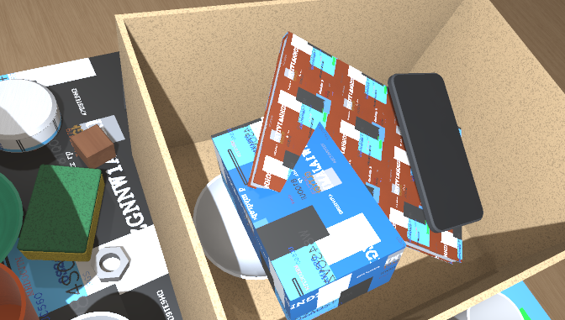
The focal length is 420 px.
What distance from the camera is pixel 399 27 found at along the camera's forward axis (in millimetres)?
498

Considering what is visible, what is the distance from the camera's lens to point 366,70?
55.7 centimetres

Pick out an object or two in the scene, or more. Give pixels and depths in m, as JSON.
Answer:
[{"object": "can", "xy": [16, 115], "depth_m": 0.467}, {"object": "nut", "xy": [108, 254], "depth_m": 0.439}]

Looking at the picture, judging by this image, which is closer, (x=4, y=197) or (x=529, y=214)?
(x=4, y=197)

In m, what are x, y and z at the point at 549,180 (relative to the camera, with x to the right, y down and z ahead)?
(0.292, 0.023, 0.455)

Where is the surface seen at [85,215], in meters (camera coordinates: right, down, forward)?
(-0.203, 0.057, 0.429)

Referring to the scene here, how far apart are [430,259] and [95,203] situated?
0.413 meters

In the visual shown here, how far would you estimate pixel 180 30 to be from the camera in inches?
14.40

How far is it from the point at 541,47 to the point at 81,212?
255.3cm

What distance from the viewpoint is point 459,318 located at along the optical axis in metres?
0.450

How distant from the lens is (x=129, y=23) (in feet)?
1.109

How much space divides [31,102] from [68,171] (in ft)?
0.333

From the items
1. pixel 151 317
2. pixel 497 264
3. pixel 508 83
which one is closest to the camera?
pixel 151 317

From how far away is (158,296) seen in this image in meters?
0.442

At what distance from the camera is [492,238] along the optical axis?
1.781 feet

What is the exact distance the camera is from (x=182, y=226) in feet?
0.909

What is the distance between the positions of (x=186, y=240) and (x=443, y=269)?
39.1 centimetres
